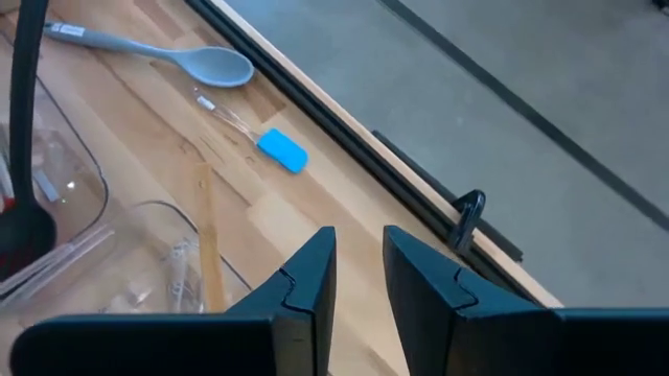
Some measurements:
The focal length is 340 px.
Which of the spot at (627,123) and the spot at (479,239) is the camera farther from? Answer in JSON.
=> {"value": "spot at (627,123)"}
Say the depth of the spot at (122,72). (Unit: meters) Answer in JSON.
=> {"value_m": 0.42}
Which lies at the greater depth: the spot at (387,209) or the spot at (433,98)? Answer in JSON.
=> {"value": "spot at (433,98)"}
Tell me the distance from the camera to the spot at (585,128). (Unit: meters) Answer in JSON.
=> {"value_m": 1.55}
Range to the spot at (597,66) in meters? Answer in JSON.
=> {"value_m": 1.69}
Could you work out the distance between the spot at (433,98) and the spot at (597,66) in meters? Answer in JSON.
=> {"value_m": 0.93}
